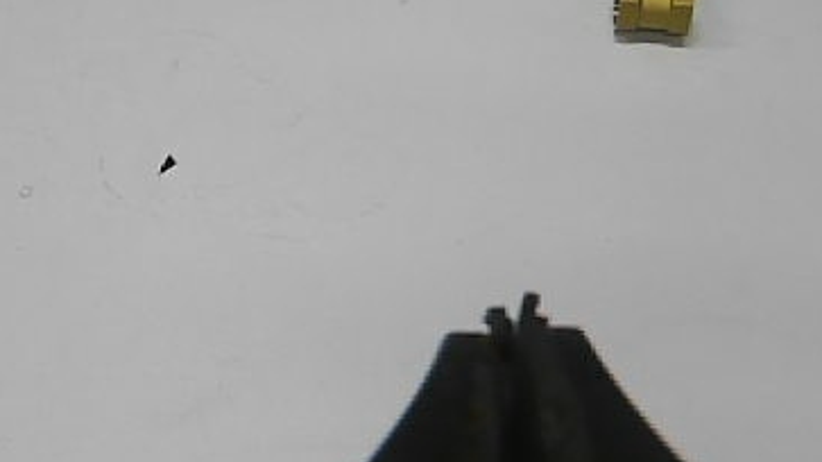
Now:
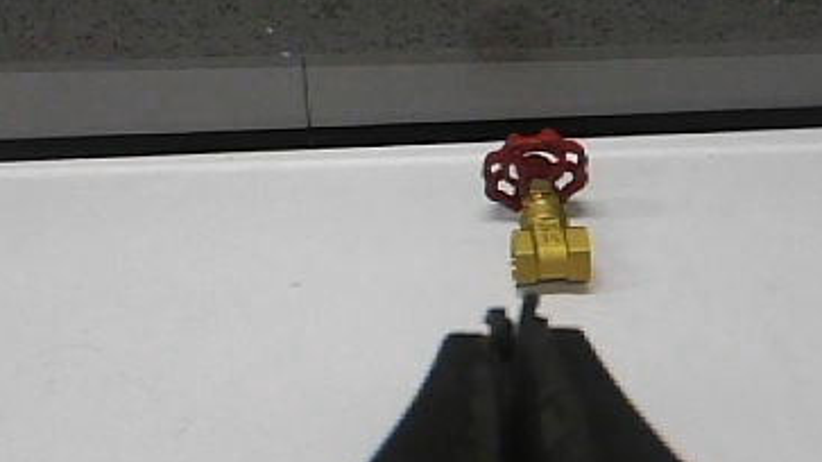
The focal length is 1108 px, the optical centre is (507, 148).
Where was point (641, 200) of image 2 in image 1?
out of view
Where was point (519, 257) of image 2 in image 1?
[623, 3]
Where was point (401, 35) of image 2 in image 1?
out of view
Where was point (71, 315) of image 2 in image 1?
[194, 2]
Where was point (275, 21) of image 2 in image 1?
out of view
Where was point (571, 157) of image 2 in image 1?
out of view
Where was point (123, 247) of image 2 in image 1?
out of view
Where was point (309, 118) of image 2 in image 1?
out of view
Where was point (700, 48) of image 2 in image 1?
out of view
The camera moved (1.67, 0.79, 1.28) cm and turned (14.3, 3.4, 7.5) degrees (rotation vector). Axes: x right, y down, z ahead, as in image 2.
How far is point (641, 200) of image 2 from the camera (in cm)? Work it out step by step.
In image 1: out of view, so can't triangulate
Depth ≈ 55.8 cm
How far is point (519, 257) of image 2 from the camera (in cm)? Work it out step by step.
In image 1: (623, 3)
Lens distortion: small
Without the rotation = (623, 3) rotated by (-14.3, -3.4, -7.5) degrees = (555, 271)
Disparity in x = 555 - 519 = 36 px
Pixels from centre = 555 - 507 = 48 px
Depth = (focal length * move right - pixels from centre * move ahead) / disparity = (1108 * 1.67 - 48 * 1.28) / 36 = (1850.36 - 61.44) / 36 = 1788.92 / 36 = 49.7 cm
